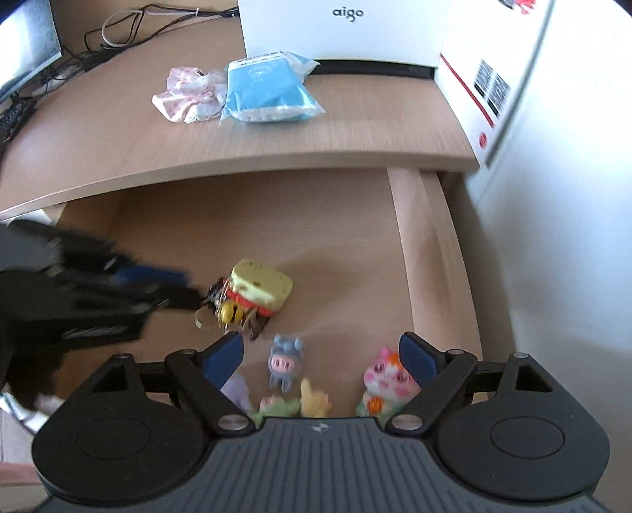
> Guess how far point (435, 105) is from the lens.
~0.271 m.
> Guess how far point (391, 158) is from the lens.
~0.238 m.
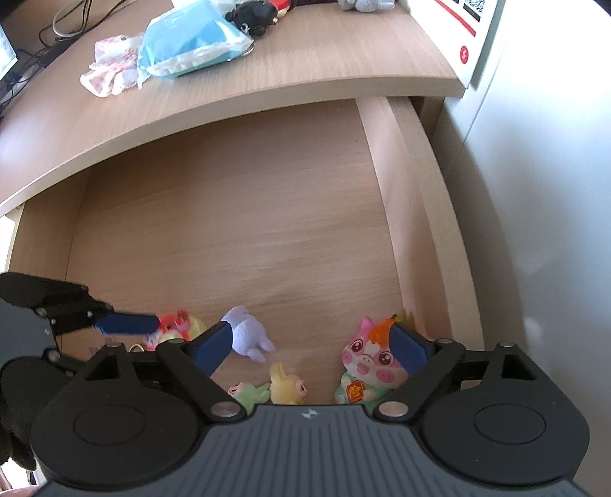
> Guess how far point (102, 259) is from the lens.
~0.254 m.
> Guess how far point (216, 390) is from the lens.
~0.064 m.
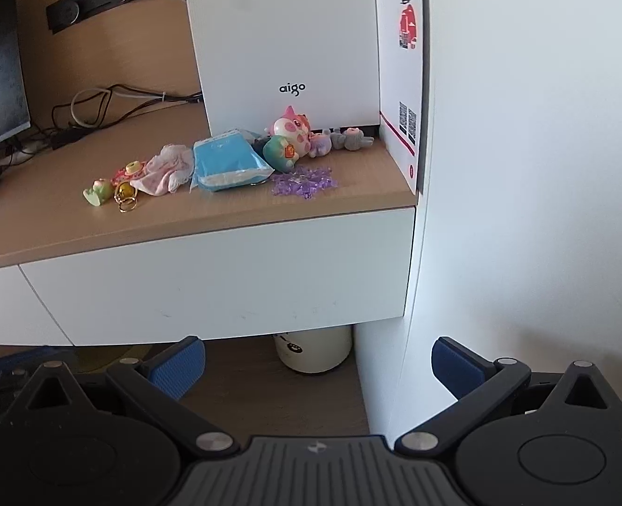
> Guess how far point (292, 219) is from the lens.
~0.330 m.
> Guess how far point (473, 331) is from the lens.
~0.235 m.
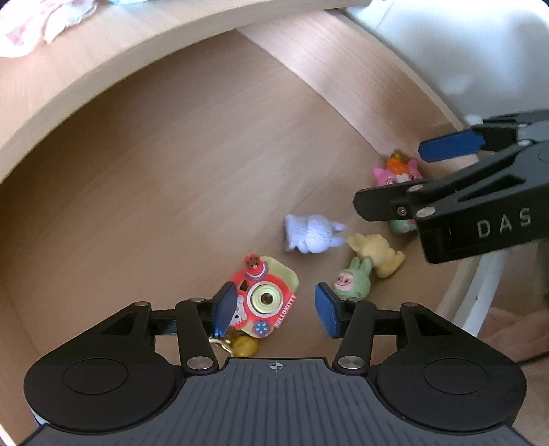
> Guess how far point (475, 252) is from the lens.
~0.075 m.
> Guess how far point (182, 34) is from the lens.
~0.102 m.
